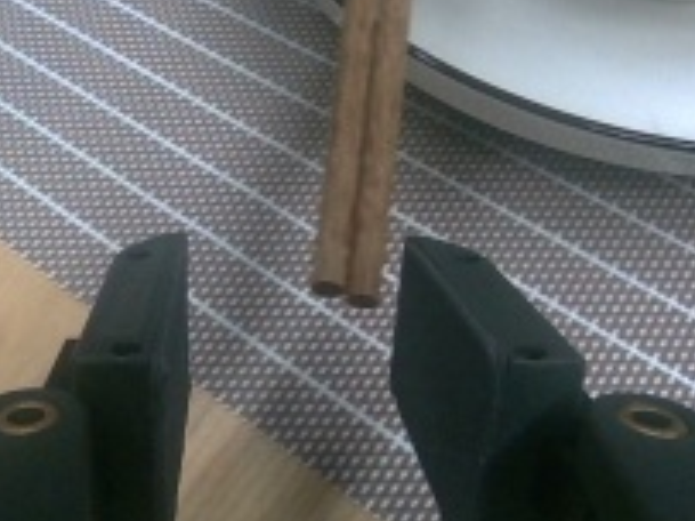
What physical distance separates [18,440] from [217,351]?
0.068m

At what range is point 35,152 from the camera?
0.490 ft

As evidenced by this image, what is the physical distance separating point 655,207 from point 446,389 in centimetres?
8.5

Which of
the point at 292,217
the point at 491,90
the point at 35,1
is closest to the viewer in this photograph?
the point at 491,90

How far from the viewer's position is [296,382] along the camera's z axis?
0.130m

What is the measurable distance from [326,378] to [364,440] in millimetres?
12

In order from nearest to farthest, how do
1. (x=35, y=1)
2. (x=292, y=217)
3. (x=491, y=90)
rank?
(x=491, y=90) < (x=292, y=217) < (x=35, y=1)

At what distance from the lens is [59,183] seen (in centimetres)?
14.6

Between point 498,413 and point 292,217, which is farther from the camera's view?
point 292,217

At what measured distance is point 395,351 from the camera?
0.337 feet

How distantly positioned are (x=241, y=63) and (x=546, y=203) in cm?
7.1

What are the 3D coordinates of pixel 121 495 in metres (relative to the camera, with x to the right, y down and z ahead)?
(-0.023, 0.024, 0.073)

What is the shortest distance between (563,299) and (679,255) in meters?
0.025

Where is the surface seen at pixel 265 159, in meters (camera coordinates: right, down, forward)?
(-0.017, -0.021, 0.153)

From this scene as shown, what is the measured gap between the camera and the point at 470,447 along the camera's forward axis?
0.081 metres

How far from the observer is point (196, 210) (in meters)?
0.145

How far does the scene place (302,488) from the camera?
0.400ft

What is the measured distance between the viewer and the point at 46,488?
5.8 centimetres

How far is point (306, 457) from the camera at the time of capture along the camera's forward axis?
0.124m

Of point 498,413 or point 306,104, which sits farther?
point 306,104

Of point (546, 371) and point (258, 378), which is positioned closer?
point (546, 371)

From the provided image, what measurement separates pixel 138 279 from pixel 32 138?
82mm

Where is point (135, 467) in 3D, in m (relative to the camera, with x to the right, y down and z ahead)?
(-0.022, 0.021, 0.073)
